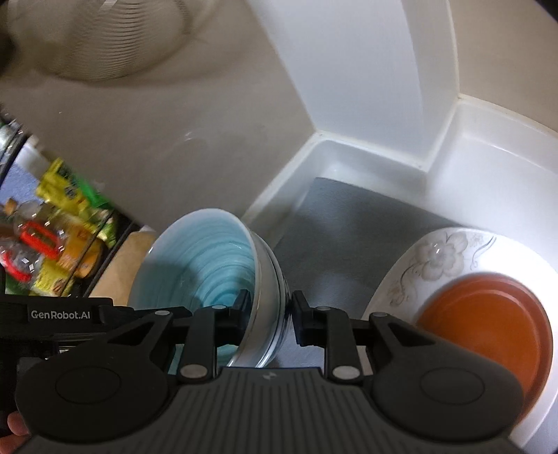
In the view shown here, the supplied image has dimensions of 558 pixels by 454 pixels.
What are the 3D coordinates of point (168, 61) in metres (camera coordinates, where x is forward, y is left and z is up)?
(0.170, 0.085, 0.142)

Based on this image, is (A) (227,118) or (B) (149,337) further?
(A) (227,118)

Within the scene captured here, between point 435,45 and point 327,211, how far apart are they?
0.767ft

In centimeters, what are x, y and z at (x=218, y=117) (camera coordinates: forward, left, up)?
(23.2, 5.2, 11.2)

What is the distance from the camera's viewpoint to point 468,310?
184 millimetres

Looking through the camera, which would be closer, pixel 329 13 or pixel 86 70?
pixel 86 70

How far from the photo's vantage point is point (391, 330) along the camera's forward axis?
0.079 metres

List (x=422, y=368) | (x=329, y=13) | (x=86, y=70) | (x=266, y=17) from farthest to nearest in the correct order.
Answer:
(x=266, y=17) → (x=329, y=13) → (x=86, y=70) → (x=422, y=368)

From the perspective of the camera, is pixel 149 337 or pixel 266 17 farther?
pixel 266 17

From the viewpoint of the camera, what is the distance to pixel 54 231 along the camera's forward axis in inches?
15.98

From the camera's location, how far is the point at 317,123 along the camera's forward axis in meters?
0.319

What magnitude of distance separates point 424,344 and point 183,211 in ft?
0.784

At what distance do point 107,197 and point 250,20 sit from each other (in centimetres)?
21.5

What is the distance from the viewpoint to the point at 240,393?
0.164ft

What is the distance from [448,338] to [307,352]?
14.4 cm

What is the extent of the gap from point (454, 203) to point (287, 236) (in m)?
0.211

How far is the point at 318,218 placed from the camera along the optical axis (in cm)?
31.3

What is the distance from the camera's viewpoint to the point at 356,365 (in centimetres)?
6.0

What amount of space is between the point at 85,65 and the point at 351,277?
0.309 meters

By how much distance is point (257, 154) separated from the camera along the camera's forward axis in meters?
0.286

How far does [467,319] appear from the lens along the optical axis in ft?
0.596

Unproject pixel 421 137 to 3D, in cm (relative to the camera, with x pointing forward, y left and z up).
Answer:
(22.4, -15.1, 9.9)

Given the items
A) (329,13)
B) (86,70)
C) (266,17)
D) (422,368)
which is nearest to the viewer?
(422,368)
